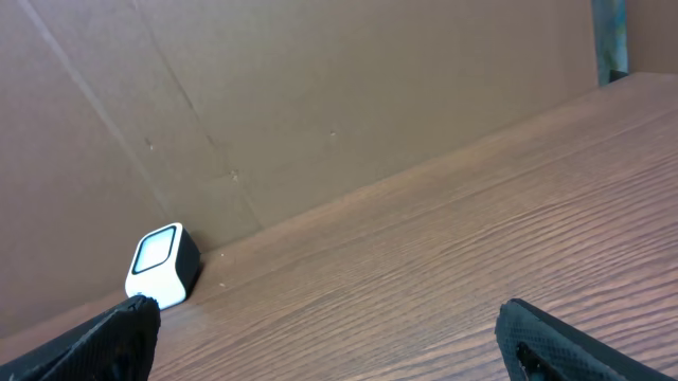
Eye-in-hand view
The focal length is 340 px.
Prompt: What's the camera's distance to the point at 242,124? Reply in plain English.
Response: The z-distance from the camera to the point at 242,124 is 59.2cm.

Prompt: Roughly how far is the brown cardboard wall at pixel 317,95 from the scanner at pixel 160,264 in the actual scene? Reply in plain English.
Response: The distance separating the brown cardboard wall at pixel 317,95 and the scanner at pixel 160,264 is roughly 37.3cm.

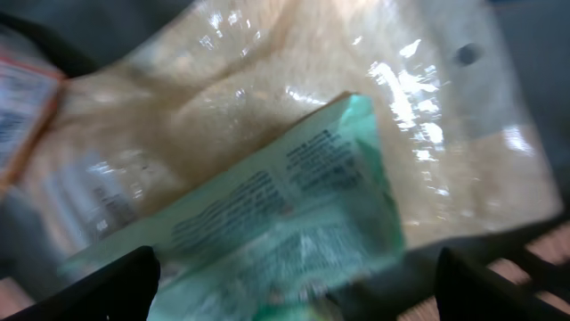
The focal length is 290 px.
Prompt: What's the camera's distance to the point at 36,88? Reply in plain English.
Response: The z-distance from the camera to the point at 36,88 is 11.1cm.

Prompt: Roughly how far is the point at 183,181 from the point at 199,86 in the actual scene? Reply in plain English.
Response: The distance separating the point at 183,181 and the point at 199,86 is roughly 4.2cm.

